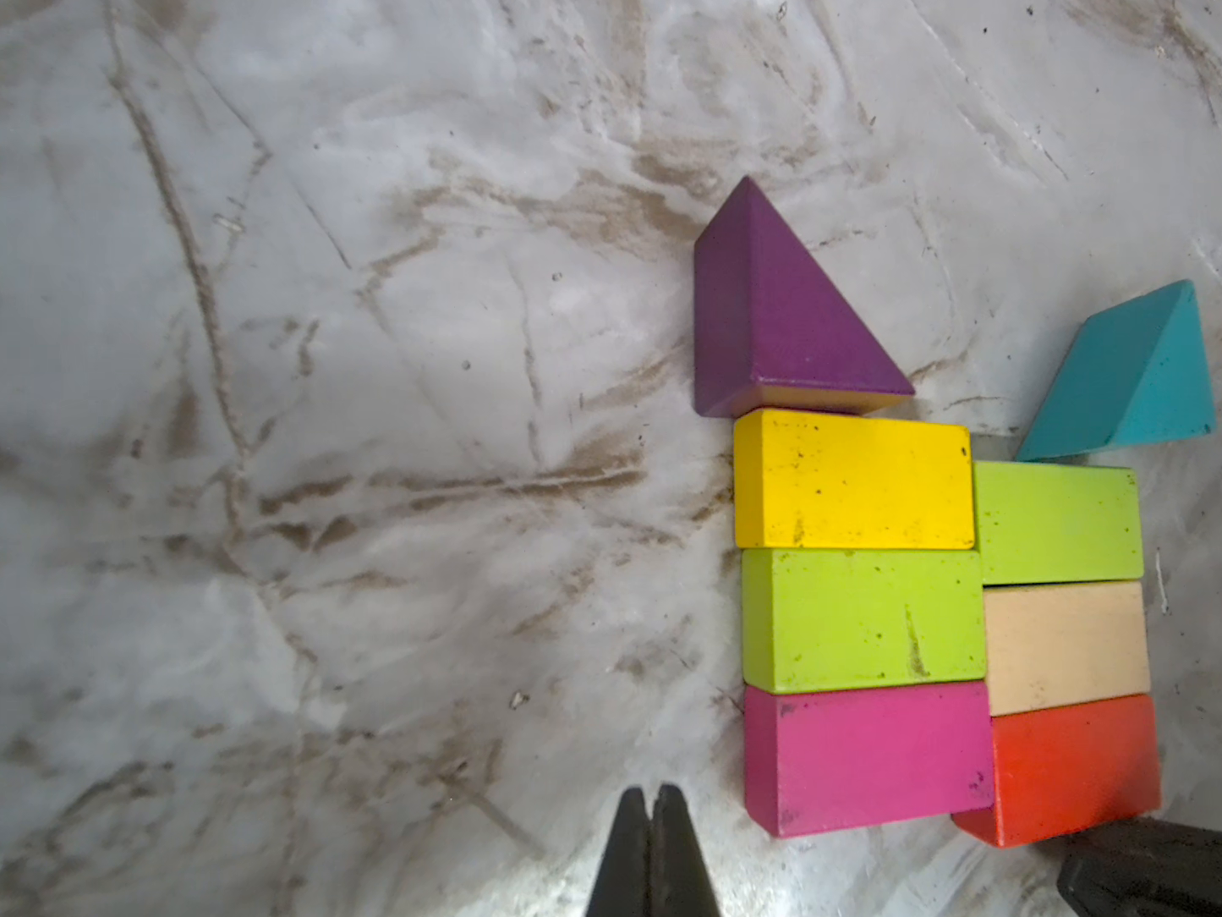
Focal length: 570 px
Question: What width must the gripper clear to close on the yellow block near <839, 482>?
Answer: ~2.9 cm

Question: distance the lime green block near <851, 619> and the yellow block near <839, 482>
Answer: ~3.0 cm

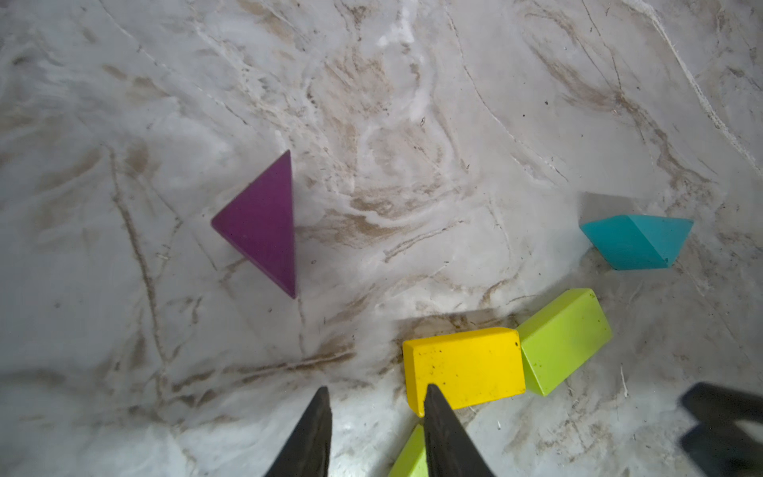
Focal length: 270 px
Question: distance the lime green block near <568, 330> and the purple triangle near <255, 221>
Answer: ~16.8 cm

